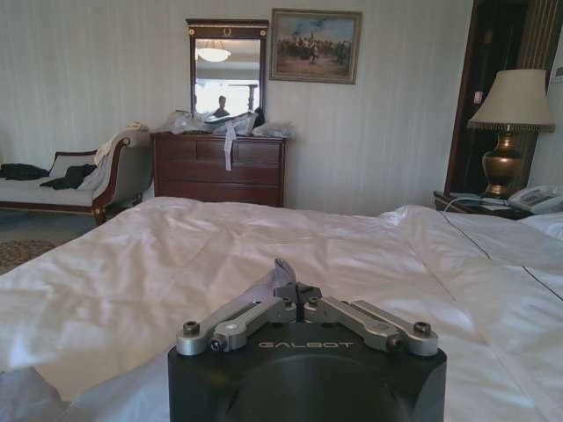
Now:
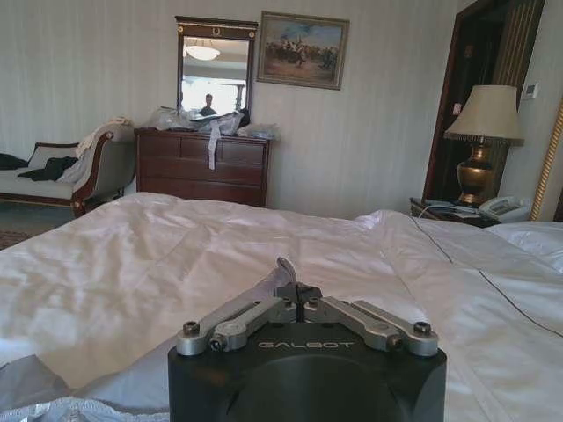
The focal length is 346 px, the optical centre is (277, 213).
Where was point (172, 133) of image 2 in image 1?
[188, 136]
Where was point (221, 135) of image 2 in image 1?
[236, 136]
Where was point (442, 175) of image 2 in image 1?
[464, 166]
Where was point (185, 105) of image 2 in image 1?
[198, 107]
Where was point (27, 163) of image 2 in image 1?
[48, 172]
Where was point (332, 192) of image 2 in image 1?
[351, 188]
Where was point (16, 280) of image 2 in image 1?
[42, 293]
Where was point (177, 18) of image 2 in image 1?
[188, 20]
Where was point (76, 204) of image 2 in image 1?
[97, 211]
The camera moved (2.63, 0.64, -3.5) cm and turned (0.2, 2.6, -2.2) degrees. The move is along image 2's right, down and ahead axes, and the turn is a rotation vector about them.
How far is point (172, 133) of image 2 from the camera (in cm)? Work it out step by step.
In image 1: (188, 136)
Lens distortion: small
With the camera's turn undone = (188, 136) rotated by (-0.2, -2.6, 2.2) degrees = (174, 133)
Parallax in x = 174 − 172 = 2 px, too small to triangulate
Estimated depth ≈ 296.9 cm
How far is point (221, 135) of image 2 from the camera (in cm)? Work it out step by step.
In image 1: (236, 136)
Lens distortion: small
With the camera's turn undone = (236, 136) rotated by (-0.2, -2.6, 2.2) degrees = (223, 135)
Parallax in x = 223 − 221 = 2 px, too small to triangulate
Estimated depth ≈ 294.8 cm
